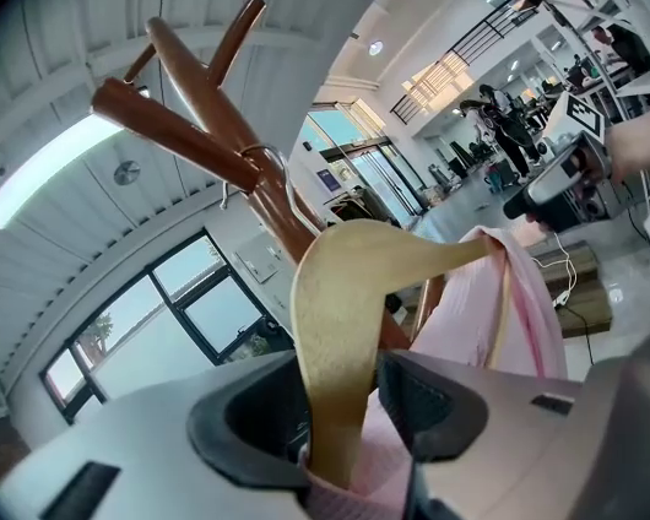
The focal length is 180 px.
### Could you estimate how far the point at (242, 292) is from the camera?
Around 260.4 cm.

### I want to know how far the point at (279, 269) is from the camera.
Around 207.0 cm.

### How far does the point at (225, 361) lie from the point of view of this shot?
Around 220.6 cm.

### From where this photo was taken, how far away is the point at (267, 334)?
Around 158.4 cm.

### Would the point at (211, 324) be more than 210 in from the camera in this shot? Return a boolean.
False

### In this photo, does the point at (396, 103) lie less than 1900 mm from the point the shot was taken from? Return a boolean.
False

